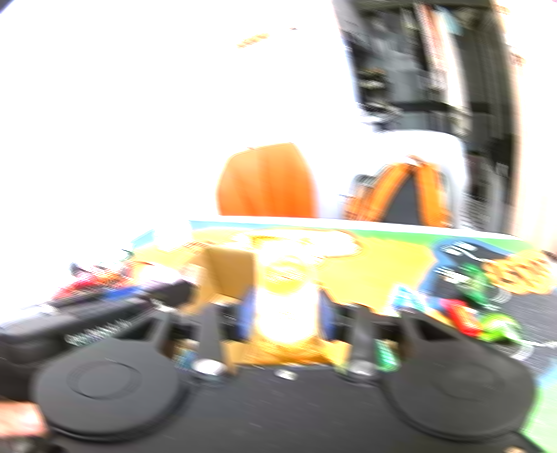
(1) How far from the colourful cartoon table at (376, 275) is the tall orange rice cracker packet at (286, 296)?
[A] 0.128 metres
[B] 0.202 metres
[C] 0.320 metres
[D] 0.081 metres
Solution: C
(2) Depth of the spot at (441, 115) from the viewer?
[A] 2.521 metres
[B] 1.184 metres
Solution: A
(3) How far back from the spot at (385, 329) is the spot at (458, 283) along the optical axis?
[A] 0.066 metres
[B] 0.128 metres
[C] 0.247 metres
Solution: C
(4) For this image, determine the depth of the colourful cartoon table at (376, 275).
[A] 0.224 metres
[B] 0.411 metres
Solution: B
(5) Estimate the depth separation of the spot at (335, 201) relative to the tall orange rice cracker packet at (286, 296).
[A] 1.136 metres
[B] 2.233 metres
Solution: A
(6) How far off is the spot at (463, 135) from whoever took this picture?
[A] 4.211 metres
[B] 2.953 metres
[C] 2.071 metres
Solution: C
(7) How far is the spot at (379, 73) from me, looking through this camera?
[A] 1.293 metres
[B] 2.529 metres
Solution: B
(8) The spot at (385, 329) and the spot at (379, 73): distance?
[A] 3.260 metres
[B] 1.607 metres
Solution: A
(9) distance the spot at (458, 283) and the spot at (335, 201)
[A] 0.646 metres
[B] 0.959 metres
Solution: B
